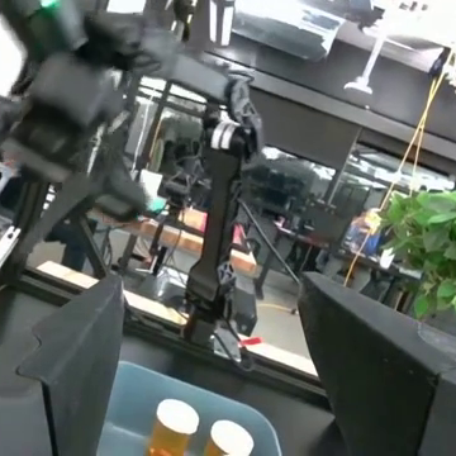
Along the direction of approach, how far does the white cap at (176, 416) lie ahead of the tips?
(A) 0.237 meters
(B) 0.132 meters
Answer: (A) 0.237 meters
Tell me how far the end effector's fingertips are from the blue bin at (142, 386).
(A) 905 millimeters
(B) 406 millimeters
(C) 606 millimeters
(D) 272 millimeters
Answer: (B) 406 millimeters
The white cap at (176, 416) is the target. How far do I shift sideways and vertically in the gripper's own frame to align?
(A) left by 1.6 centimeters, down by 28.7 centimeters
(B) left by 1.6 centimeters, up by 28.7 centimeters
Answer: (A) left by 1.6 centimeters, down by 28.7 centimeters
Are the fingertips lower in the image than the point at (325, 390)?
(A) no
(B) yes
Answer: (A) no
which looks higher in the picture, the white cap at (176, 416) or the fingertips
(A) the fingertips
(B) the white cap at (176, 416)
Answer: (A) the fingertips
